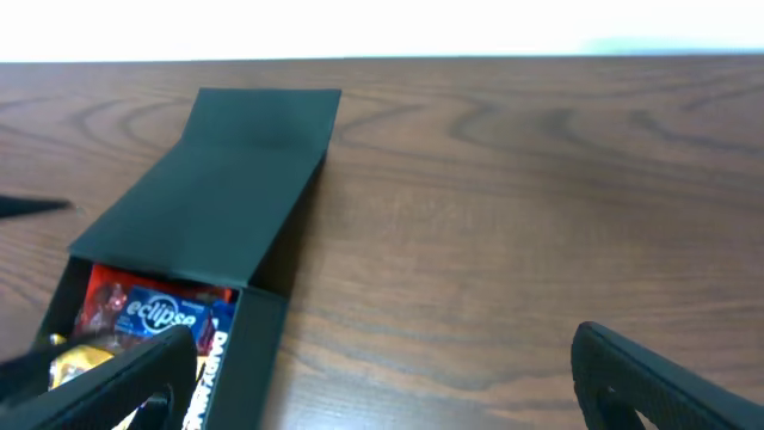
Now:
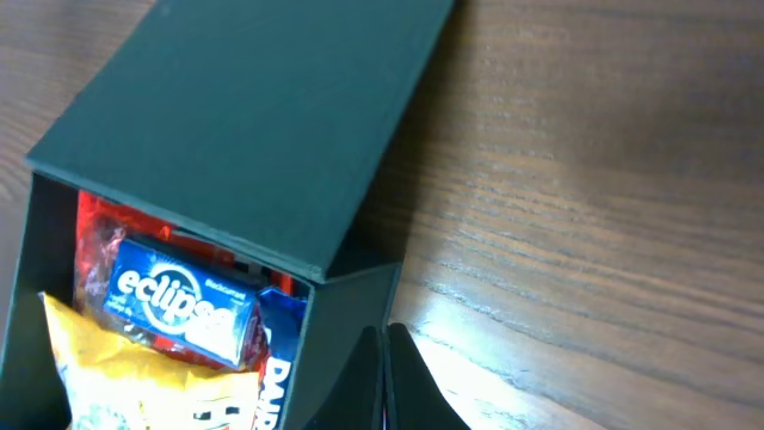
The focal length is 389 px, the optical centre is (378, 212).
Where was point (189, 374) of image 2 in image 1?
hidden
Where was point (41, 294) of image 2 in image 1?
[52, 336]
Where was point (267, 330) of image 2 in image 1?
[215, 321]
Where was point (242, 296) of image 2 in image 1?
[202, 308]
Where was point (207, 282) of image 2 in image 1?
[182, 302]
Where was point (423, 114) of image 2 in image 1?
[301, 222]
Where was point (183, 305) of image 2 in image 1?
[167, 316]
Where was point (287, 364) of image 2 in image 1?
[225, 334]
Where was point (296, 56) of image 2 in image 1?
[237, 195]
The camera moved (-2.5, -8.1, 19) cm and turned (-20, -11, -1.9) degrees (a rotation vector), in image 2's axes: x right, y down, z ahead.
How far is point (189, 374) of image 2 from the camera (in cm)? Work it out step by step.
Match in image 1: hidden, so can't triangulate
Estimated depth ≈ 18.5 cm
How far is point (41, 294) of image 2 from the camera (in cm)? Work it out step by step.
Match in image 1: (52, 336)
Lens distortion: small
With the camera's turn undone = (52, 336) rotated by (20, 11, 1.9) degrees = (171, 182)
Parallax in x = 171 - 41 = 130 px
Pixels from centre = 171 - 378 = -207 px
Depth = (focal length * move right - pixels from centre * move ahead) / parallax = (389 * (-2.5) - (-207) * 19) / 130 = (-972.5 - (-3933)) / 130 = 2960.5 / 130 = 22.8 cm
